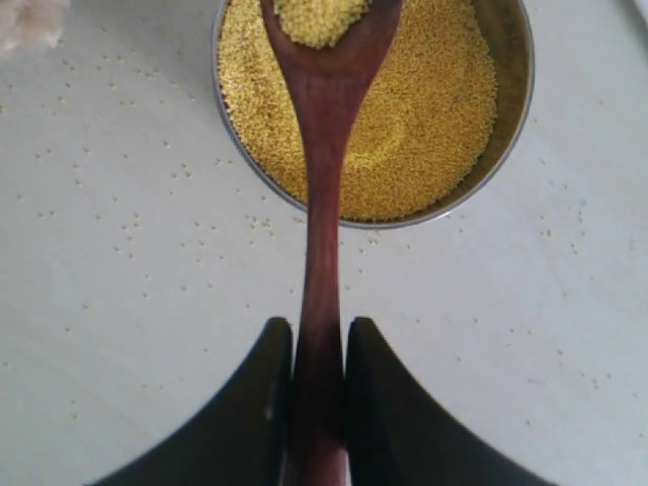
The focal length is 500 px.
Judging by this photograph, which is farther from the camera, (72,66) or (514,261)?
(514,261)

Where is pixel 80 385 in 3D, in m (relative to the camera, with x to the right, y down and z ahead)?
(-0.127, 0.086, 0.266)

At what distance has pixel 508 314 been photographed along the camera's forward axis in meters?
0.291

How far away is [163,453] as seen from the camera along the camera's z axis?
65mm

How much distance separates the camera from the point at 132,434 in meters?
0.270

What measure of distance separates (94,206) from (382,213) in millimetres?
151

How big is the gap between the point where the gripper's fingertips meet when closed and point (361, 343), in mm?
22

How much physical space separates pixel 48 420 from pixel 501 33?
297mm

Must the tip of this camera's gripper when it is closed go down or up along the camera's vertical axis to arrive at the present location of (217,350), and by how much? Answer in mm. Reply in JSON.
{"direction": "down", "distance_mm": 38}

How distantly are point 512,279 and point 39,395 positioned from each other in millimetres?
266

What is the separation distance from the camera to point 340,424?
0.323 ft

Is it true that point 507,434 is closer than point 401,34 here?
No

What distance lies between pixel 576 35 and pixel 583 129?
0.053m

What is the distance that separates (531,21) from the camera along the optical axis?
28.7 cm

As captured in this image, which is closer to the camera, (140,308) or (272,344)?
(272,344)

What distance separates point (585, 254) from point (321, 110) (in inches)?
9.58

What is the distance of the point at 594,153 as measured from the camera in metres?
0.294

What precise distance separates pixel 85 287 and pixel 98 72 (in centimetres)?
11.2

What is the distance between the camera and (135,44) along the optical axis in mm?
262

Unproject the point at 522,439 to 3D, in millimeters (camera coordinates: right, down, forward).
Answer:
(117, 127, 294)

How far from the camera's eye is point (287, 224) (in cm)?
27.5

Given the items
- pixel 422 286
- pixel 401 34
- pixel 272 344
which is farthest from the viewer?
pixel 422 286

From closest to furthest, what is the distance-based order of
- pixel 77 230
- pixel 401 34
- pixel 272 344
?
pixel 272 344, pixel 401 34, pixel 77 230

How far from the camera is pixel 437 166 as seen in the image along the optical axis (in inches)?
9.18

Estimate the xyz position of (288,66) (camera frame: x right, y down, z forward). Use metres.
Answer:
(-0.008, -0.036, 0.116)

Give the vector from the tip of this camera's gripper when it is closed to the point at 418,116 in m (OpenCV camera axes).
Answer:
(0.046, -0.081, 0.115)

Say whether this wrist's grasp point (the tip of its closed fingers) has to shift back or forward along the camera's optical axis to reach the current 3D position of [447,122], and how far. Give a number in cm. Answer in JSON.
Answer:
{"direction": "forward", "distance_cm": 11.6}
